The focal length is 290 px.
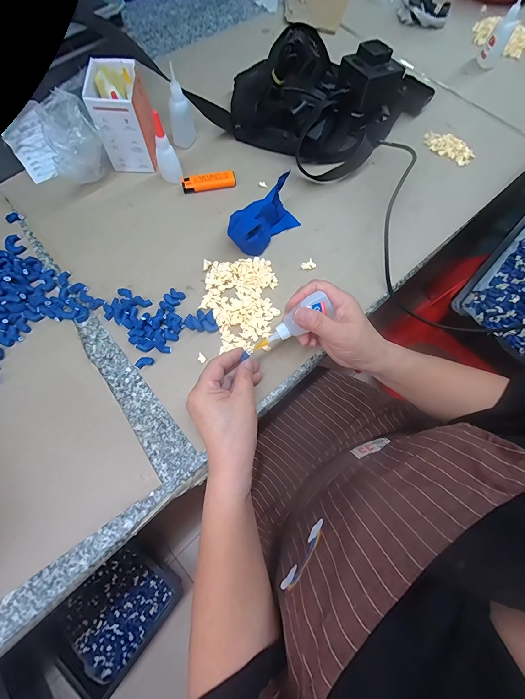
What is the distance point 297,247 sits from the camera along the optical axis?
0.410 metres

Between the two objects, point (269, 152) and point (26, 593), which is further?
point (269, 152)

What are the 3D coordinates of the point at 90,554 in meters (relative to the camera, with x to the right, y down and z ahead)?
(-0.167, 0.199, 0.281)

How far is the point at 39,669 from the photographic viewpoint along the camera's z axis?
0.842 metres

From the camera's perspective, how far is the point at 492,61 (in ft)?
1.872

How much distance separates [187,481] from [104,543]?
0.095 m

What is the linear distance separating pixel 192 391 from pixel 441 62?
0.918 metres

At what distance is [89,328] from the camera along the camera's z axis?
362 mm

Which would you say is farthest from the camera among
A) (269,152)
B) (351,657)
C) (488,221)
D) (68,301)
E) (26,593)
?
(488,221)

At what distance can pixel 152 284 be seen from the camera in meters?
0.386

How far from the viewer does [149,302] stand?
371 mm

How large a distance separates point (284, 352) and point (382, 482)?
0.574 ft

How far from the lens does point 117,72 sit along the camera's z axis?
0.396 metres

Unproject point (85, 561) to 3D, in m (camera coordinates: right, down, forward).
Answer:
(-0.171, 0.205, 0.279)

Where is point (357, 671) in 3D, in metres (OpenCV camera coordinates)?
(0.052, 0.177, 0.159)

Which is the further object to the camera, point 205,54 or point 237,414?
point 205,54

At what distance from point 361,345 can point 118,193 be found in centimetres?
42.1

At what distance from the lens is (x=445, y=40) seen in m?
0.638

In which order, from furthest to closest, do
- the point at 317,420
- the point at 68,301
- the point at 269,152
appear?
the point at 269,152, the point at 317,420, the point at 68,301

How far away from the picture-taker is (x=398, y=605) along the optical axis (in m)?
0.167

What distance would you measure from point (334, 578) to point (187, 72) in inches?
32.78

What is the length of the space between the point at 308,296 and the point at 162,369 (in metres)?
0.191

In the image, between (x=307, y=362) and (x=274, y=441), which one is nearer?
(x=307, y=362)
